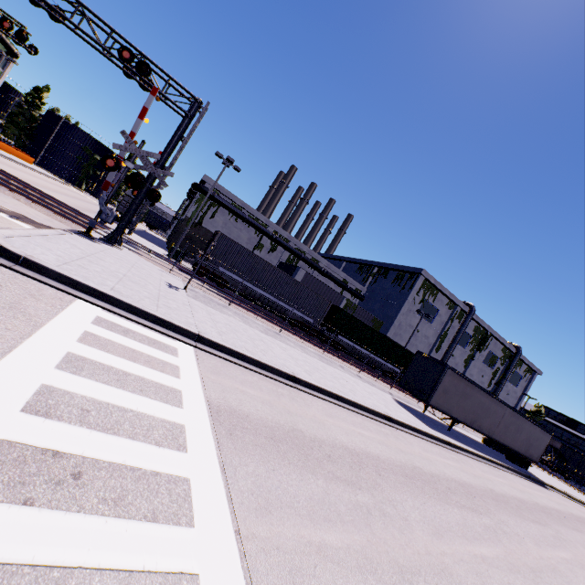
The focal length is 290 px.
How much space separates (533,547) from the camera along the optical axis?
7883 mm

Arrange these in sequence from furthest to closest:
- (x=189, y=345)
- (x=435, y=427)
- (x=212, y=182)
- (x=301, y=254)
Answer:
(x=301, y=254) → (x=212, y=182) → (x=435, y=427) → (x=189, y=345)

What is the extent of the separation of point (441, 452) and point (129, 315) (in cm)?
1401

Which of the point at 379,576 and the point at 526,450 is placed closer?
the point at 379,576

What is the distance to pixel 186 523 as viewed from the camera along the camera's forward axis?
288 centimetres

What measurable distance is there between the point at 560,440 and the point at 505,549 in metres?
69.0

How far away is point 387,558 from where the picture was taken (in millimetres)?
4059

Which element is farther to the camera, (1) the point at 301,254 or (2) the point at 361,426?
(1) the point at 301,254

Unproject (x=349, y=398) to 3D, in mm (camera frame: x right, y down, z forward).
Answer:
(2260, 4176, 11570)

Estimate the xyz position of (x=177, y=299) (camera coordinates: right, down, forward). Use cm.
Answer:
(-446, 27, 1138)

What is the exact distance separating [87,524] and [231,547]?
4.44 feet

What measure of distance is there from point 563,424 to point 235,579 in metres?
79.9

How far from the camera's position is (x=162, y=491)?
3074 millimetres

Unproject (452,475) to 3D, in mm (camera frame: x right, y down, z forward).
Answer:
(5651, 6457, 10305)

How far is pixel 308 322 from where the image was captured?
89.6 ft

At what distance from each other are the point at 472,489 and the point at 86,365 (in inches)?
479

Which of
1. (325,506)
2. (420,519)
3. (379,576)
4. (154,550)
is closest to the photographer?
(154,550)

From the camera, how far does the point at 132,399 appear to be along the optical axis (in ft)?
14.0

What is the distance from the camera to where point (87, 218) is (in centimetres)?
1948

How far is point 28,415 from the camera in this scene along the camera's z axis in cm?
305

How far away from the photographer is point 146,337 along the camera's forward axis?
6.77 metres

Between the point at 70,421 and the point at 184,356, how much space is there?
3717 mm

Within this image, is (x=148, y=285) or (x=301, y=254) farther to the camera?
(x=301, y=254)
